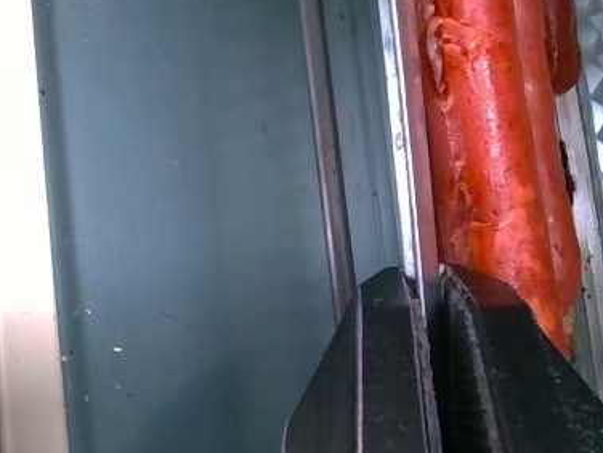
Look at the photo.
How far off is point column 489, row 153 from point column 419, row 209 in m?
Approx. 0.014 m.

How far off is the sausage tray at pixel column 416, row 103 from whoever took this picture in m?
Approx. 0.102 m.

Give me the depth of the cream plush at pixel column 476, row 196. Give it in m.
No cream plush in view, so I can't say.

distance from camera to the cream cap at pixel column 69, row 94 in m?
I can't answer that: there isn't a cream cap in the photo.

